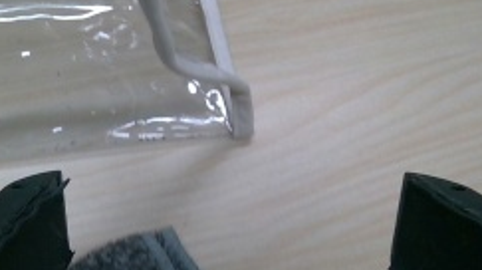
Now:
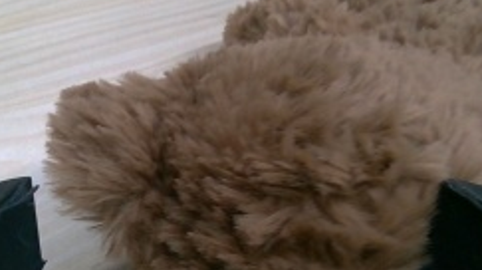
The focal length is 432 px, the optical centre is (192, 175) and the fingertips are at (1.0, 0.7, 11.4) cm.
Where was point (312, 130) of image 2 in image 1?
out of view
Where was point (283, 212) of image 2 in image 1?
out of view
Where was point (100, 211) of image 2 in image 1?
out of view
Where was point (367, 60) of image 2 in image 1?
out of view
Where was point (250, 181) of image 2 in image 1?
out of view
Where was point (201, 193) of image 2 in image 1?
out of view
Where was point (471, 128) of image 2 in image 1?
out of view
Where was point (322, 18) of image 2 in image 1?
out of view
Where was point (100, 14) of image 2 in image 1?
[481, 142]
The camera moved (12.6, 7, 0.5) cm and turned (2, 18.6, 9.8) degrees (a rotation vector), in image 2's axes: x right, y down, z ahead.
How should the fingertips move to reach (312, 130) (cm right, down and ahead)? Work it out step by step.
Same point in image 1: out of view, so can't triangulate
Estimated depth ~ 9.8 cm
Right of the camera = (x - centre x) * depth / focal length = (312 - 192) * 9.8 / 432 = 2.7 cm
Down from the camera = (y - centre y) * depth / focal length = (130 - 175) * 9.8 / 432 = -1.0 cm
From the fingertips = (right, down, depth) - fingertips = (2.7, -1.0, 9.8) - (1.0, 0.7, 11.4) = (1.7, -1.7, -1.6) cm
Would closing now pinch that exact spot? no
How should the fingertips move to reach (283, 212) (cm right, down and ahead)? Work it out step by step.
Same point in image 1: out of view, so can't triangulate
Estimated depth ~ 9.6 cm
Right of the camera = (x - centre x) * depth / focal length = (283 - 192) * 9.6 / 432 = 2.0 cm
Down from the camera = (y - centre y) * depth / focal length = (212 - 175) * 9.6 / 432 = 0.8 cm
From the fingertips = (right, down, depth) - fingertips = (2.0, 0.8, 9.6) - (1.0, 0.7, 11.4) = (1.0, 0.1, -1.8) cm
Would closing now pinch that exact spot? yes
